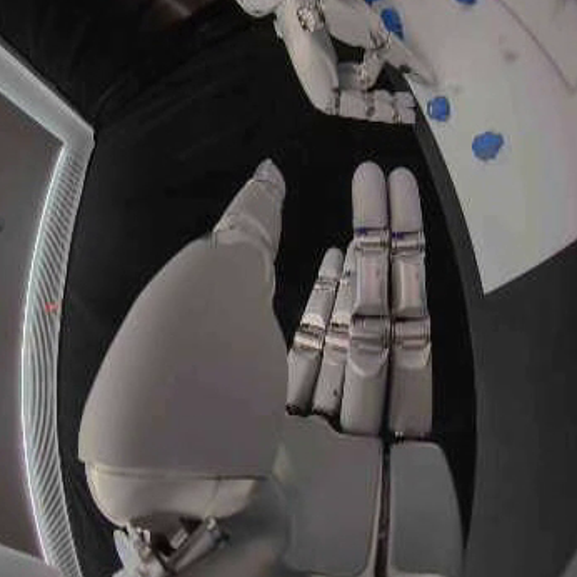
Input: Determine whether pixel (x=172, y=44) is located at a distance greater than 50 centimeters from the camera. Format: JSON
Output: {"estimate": true}
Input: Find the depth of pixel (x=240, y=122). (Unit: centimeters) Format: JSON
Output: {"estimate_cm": 78.9}
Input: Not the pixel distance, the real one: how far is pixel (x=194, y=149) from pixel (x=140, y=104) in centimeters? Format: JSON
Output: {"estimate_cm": 68.8}
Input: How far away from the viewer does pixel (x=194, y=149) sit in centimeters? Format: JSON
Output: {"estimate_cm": 82.3}
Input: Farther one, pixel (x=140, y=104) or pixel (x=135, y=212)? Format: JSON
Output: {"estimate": "pixel (x=140, y=104)"}
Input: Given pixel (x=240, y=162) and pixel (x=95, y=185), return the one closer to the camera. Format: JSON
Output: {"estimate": "pixel (x=240, y=162)"}
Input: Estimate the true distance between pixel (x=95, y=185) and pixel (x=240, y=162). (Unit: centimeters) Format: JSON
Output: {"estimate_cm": 100.7}
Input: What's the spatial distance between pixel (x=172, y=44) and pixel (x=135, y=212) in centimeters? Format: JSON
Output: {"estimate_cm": 87.2}
